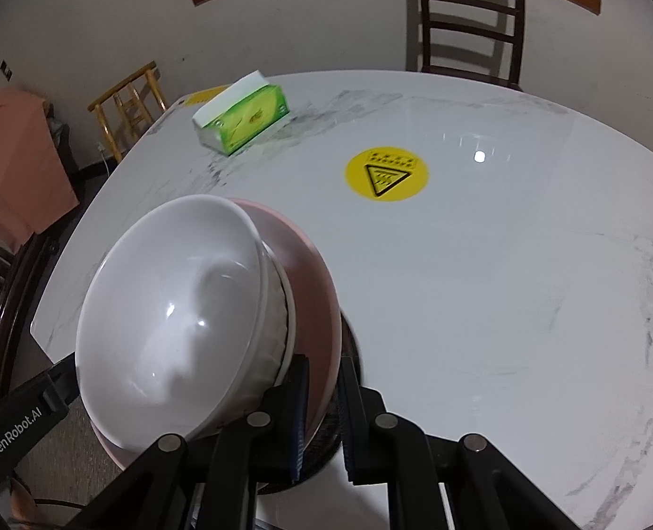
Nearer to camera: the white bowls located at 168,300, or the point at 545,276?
the white bowls located at 168,300
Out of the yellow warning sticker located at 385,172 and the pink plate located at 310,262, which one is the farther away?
the yellow warning sticker
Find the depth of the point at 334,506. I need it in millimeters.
168 mm
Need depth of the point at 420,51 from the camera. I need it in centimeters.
83.2 cm
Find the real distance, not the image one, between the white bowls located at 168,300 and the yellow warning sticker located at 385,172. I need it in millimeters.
276 mm
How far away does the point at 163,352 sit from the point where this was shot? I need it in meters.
0.139 m
